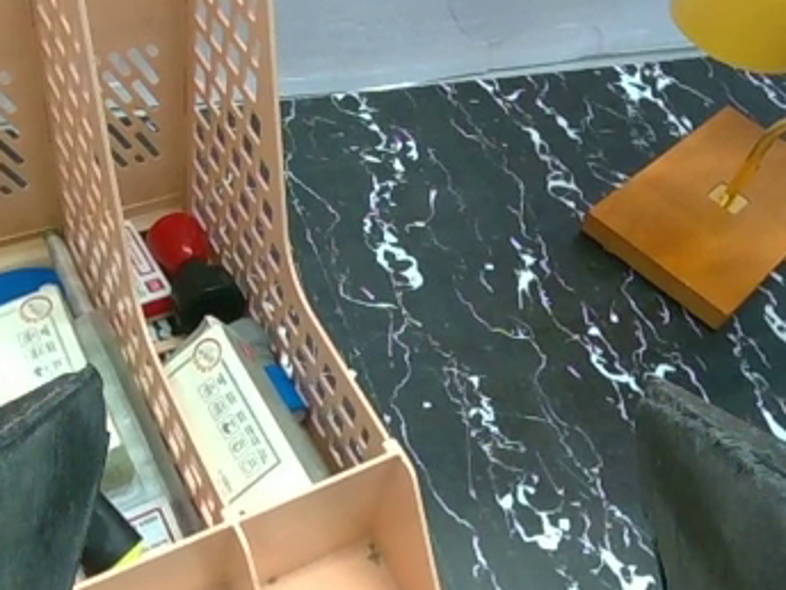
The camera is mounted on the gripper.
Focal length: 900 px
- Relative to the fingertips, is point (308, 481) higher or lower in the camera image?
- In the camera image, point (308, 481) appears lower than the fingertips.
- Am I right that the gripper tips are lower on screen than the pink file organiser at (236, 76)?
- Yes.
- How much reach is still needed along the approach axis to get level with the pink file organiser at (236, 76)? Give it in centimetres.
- 28.5 cm.
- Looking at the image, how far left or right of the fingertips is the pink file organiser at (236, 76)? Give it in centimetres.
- Estimate: 7.0 cm to the left.
